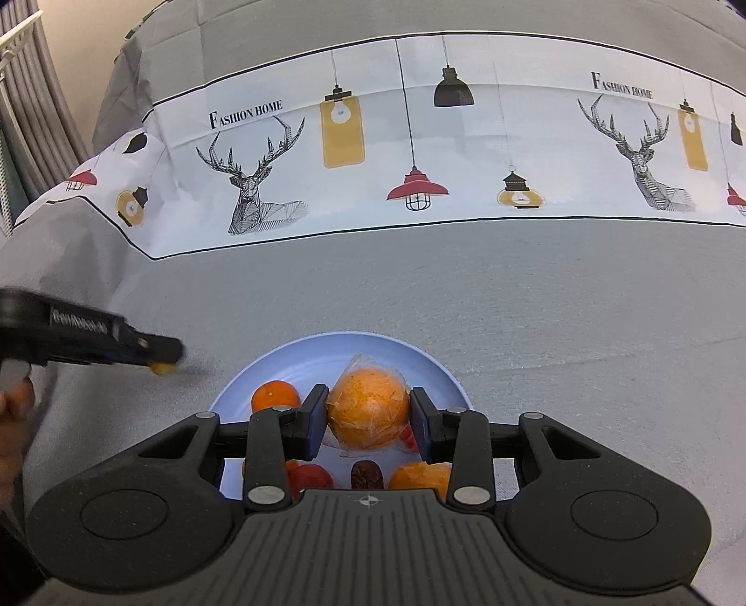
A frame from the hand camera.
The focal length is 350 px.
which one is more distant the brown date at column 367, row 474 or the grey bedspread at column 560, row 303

grey bedspread

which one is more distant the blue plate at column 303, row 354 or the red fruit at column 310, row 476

blue plate

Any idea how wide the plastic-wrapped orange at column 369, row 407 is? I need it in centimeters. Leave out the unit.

3.3

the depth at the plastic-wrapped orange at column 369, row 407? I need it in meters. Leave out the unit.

0.127

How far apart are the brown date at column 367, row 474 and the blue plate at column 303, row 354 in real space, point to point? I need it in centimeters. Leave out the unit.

11.4

